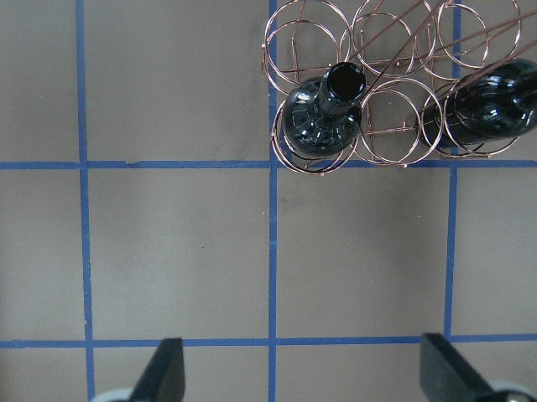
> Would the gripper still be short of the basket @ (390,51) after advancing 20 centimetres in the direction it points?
Yes.
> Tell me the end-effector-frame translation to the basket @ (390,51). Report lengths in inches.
Measured from the fingertips in the gripper frame, the basket @ (390,51) lies 5.6 inches to the right, 8.6 inches up and 14.1 inches forward.
